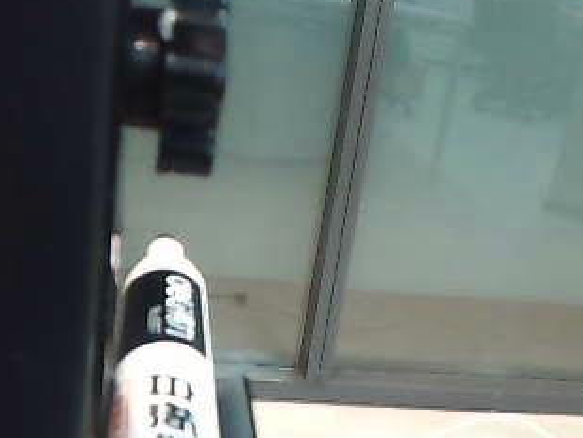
i need the depth for the point at (448, 23)
I need it in cm.

173 cm from the camera.

Calculate the distance from the point at (399, 165) to the point at (291, 267). I need it in cm.

~32 cm

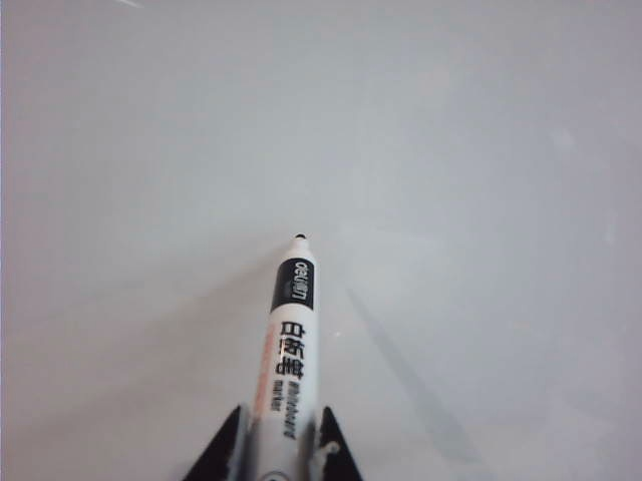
i need the depth for the point at (283, 348)
I need it in cm.

12 cm from the camera.

Calculate the distance from the point at (89, 92) to the point at (201, 211). I need it in cm.

~9 cm

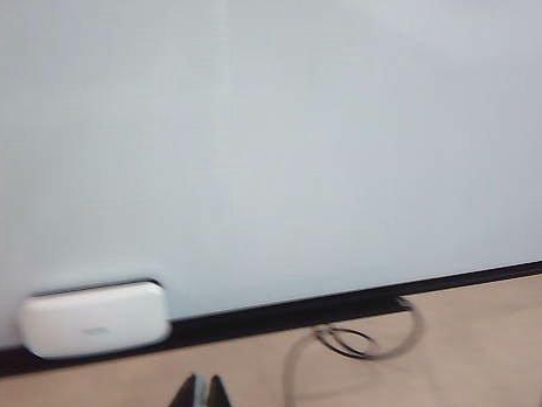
i need the depth for the point at (216, 366)
I need it in cm.

139 cm from the camera.

Calculate the distance from the point at (216, 366) to the point at (11, 352). I need it in cm.

~91 cm

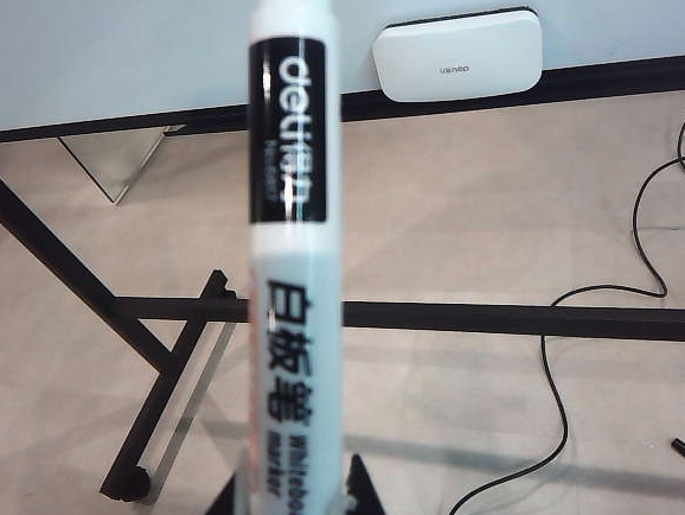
i need the depth for the point at (622, 100)
I need it in cm.

139 cm from the camera.

Calculate the distance from the point at (436, 477) to the point at (390, 90). I need it in cm.

~70 cm

